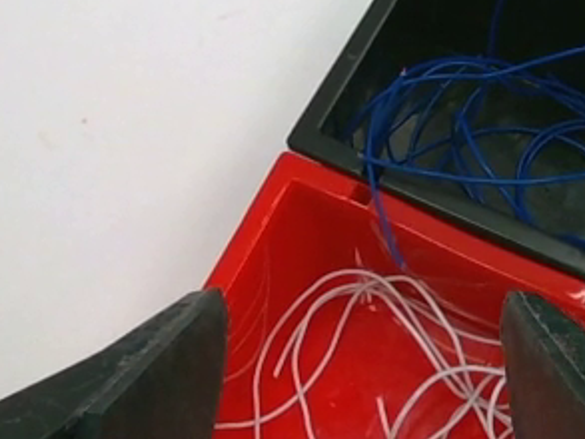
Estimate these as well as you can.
Input: What is the distance between the camera and the surface at <312, 228>?
1: 30.5 cm 2: 53.7 cm 3: 94.6 cm 4: 166.7 cm
Output: 1: 30.5 cm
Input: Along the viewing direction, how far away is the surface at <450, 218>?
1: 26.7 cm 2: 10.3 cm 3: 6.4 cm 4: 16.6 cm
Output: 1: 26.7 cm
Input: Find out if the surface at <0, 352> is farther than 60 cm from the camera
1: No 2: Yes
Output: 1: No
